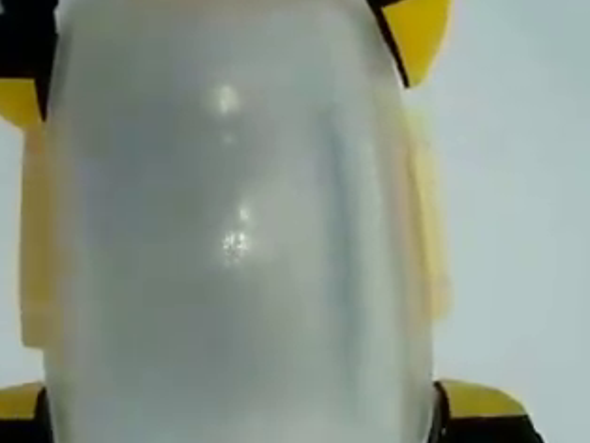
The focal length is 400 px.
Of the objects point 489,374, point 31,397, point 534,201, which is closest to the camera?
point 31,397

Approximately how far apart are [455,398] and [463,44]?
204 millimetres

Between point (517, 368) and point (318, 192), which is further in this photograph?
point (517, 368)

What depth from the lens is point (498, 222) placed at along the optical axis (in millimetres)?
197

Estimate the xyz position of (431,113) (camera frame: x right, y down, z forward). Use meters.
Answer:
(0.074, -0.056, 0.199)

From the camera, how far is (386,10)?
0.10m

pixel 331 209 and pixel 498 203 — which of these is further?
pixel 498 203

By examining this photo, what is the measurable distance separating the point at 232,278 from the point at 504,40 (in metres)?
0.23

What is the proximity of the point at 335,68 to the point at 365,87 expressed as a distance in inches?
0.62

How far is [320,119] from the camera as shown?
0.17m

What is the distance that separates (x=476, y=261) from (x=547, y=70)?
157mm

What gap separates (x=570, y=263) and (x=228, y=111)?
218 mm

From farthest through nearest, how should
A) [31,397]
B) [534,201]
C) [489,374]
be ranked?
1. [534,201]
2. [489,374]
3. [31,397]

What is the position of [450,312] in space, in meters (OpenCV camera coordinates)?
(0.078, 0.045, 0.184)

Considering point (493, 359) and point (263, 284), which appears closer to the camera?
point (263, 284)

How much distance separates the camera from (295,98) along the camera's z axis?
0.542ft

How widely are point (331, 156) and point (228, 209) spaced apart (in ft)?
0.16

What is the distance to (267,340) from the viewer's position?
14.8cm

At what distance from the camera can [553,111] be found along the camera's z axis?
0.725 feet

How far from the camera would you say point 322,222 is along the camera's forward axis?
0.16 meters

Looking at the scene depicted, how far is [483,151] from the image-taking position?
0.20m

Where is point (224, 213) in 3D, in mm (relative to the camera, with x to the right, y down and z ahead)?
(-28, -3, 156)

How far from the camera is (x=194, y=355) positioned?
0.14 metres
